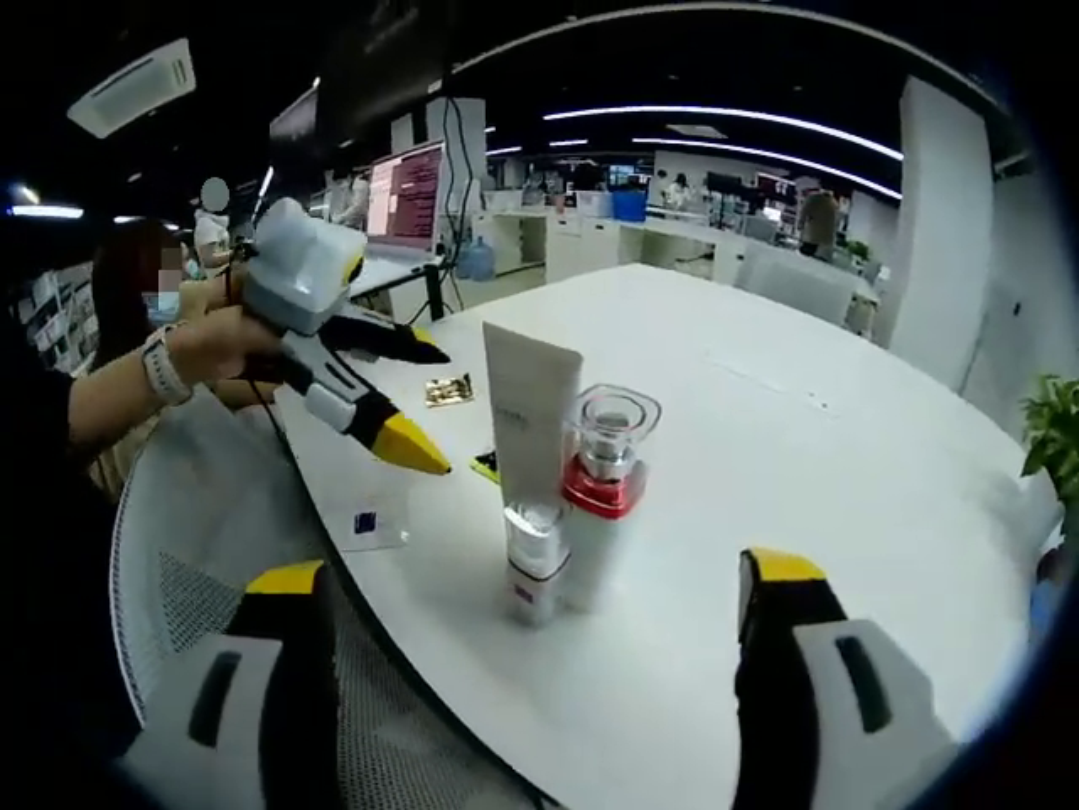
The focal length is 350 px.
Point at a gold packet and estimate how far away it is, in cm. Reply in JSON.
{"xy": [449, 392], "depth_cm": 47.0}
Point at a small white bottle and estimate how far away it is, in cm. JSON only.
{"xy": [530, 566], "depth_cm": 16.5}
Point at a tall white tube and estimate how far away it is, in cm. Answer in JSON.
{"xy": [530, 405], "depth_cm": 17.4}
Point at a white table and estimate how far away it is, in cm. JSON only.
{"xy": [810, 437], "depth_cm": 36.4}
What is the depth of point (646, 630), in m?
0.206
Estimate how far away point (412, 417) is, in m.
0.423
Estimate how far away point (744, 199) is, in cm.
351.3
